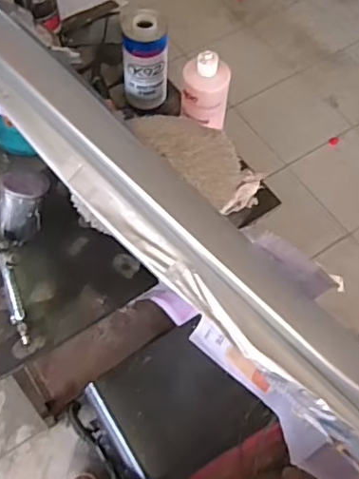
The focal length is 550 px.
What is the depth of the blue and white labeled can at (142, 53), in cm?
107.6
